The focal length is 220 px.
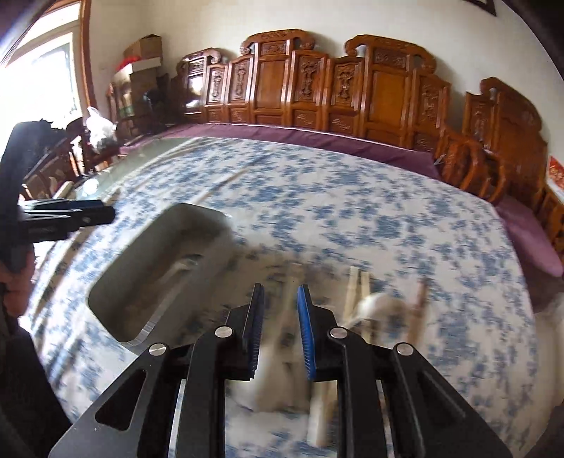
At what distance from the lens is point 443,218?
1.160ft

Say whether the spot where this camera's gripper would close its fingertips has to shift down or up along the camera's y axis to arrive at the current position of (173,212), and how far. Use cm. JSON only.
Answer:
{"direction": "up", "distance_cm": 7.6}

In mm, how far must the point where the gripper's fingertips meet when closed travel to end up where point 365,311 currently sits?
132

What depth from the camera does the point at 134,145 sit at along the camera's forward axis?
1180 millimetres

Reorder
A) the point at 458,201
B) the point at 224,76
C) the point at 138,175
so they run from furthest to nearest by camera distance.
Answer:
the point at 224,76
the point at 138,175
the point at 458,201

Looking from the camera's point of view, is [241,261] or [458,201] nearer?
[241,261]

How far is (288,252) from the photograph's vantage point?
302mm

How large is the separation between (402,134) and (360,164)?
27.56 inches

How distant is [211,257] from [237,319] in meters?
0.163

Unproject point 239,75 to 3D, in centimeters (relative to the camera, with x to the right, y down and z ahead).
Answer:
(-28.5, -111.0, 116.5)

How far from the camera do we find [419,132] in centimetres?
87.8

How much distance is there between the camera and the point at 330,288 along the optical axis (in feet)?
0.846

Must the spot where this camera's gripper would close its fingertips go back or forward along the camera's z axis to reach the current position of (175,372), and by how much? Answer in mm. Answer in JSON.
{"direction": "back", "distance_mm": 67}

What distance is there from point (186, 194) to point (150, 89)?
1.787 metres

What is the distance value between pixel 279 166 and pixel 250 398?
471mm

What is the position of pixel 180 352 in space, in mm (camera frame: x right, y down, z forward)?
(-39, 44, 69)

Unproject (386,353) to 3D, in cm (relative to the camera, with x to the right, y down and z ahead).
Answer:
(4.0, 4.4, 6.8)

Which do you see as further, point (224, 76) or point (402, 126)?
point (224, 76)

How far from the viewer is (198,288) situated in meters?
0.228

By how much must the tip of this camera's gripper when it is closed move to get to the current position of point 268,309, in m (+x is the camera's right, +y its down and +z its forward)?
(-0.016, 0.045, 0.110)

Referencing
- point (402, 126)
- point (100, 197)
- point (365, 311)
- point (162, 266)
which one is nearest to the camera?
point (365, 311)

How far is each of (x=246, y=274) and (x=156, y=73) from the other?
215.7 cm

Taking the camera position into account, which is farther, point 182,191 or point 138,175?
point 138,175

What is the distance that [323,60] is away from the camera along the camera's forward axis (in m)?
0.914

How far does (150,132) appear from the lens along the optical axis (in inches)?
54.35

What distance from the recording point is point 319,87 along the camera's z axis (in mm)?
1009

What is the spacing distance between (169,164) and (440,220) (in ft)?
2.351
